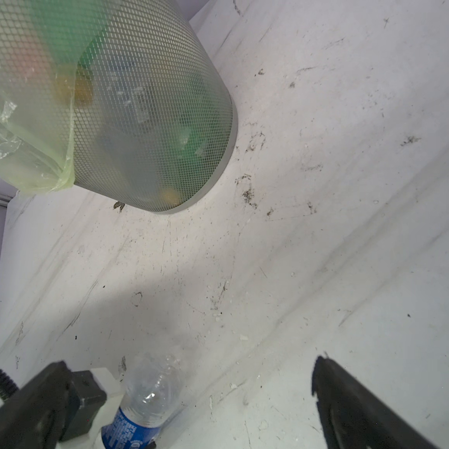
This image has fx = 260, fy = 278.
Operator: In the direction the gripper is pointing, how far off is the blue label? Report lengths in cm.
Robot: 7.6cm.
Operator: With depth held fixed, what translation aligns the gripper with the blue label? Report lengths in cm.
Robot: 6.1cm to the left; 19.4cm down.
